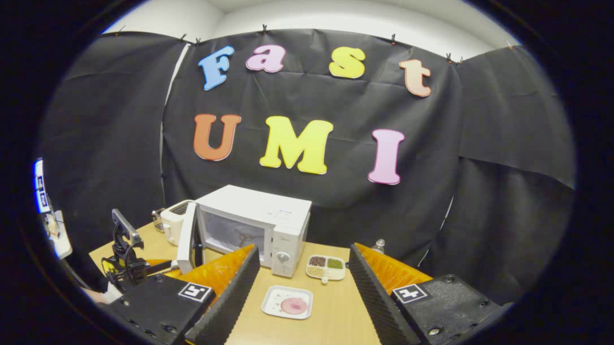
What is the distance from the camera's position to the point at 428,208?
82.1 centimetres

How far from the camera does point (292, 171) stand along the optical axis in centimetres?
94.5

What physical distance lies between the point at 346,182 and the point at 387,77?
2.269 feet

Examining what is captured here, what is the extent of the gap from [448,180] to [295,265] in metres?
0.91

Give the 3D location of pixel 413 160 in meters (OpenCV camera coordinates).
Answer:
(0.549, -0.075, 0.820)

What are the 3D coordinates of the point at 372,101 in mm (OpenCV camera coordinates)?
(341, -415, 823)

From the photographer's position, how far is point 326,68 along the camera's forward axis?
828 millimetres

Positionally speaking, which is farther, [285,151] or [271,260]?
[285,151]

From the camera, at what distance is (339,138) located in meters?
0.89

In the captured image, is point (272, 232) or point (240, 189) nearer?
point (272, 232)

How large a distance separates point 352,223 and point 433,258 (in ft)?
1.94

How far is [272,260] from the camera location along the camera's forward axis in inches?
20.86

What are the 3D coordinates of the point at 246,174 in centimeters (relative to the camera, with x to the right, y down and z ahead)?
(-34.1, 1.1, 98.4)

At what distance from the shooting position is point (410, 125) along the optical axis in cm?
79.3

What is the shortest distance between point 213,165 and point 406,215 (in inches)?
44.43

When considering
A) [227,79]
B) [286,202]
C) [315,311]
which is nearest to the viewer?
[315,311]

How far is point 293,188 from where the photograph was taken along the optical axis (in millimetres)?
951

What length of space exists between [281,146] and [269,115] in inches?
8.14

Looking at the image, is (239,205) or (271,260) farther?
(239,205)

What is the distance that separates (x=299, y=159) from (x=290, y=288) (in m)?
0.68

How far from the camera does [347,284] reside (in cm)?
54.4

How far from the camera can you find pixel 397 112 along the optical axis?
0.81 m

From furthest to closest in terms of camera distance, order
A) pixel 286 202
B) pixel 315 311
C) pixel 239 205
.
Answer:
pixel 286 202
pixel 239 205
pixel 315 311
